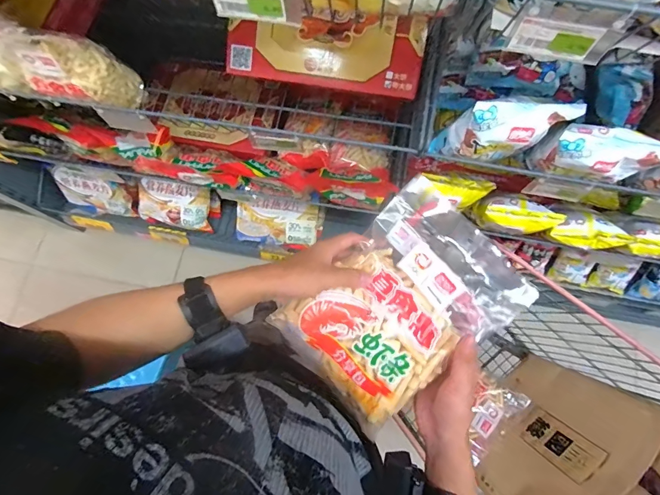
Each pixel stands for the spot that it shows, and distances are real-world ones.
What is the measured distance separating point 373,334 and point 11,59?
0.82 metres

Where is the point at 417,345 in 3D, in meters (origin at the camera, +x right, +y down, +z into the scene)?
(0.095, 0.107, 0.416)

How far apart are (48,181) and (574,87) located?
159.1 centimetres

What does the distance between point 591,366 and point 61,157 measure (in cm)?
142.8

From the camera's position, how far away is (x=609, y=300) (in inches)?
48.00

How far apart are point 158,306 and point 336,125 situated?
2.548 ft

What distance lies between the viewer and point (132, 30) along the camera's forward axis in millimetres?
972

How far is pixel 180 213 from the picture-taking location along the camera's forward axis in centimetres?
132.3

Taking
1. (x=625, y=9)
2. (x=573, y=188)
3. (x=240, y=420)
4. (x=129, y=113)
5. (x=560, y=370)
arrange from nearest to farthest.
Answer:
(x=240, y=420)
(x=625, y=9)
(x=573, y=188)
(x=129, y=113)
(x=560, y=370)

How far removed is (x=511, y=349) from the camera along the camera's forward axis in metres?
1.02

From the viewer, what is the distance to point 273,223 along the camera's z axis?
129.4 cm

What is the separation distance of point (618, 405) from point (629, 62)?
65.0 centimetres

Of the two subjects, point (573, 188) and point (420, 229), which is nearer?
point (420, 229)

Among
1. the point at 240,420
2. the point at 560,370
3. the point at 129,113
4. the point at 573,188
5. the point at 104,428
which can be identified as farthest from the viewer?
the point at 560,370

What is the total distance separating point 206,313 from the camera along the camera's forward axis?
16.36 inches

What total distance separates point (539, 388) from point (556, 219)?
406 mm

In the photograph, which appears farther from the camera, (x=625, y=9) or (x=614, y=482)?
(x=614, y=482)

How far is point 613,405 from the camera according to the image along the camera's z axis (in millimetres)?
766

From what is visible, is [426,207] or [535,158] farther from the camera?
[535,158]

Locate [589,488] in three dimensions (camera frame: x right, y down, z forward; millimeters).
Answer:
(468, 433, 687)

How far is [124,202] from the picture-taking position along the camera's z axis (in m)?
1.35

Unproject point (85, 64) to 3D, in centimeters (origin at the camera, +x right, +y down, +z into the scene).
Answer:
(-43.6, -32.7, 68.0)

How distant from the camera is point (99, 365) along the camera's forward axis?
37.3 cm
